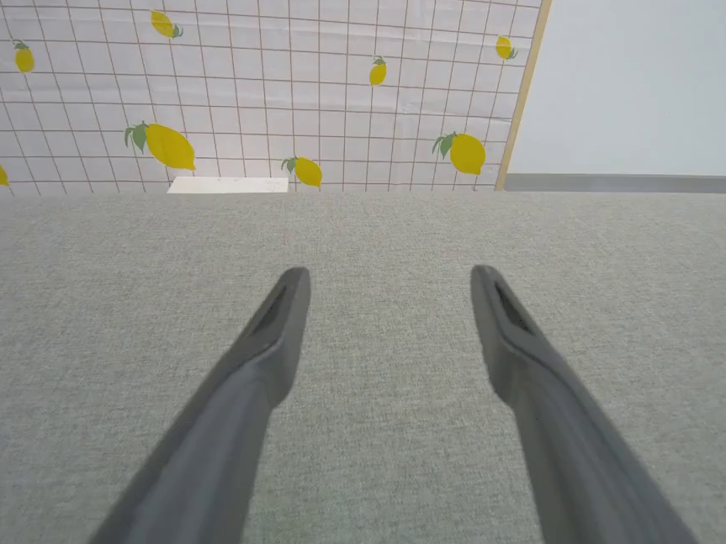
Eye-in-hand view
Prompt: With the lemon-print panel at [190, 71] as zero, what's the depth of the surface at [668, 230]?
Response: -380 millimeters

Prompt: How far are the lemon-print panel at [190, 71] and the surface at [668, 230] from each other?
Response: 722 millimeters

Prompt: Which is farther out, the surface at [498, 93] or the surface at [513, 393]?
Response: the surface at [498, 93]

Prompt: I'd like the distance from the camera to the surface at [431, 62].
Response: 721 millimeters

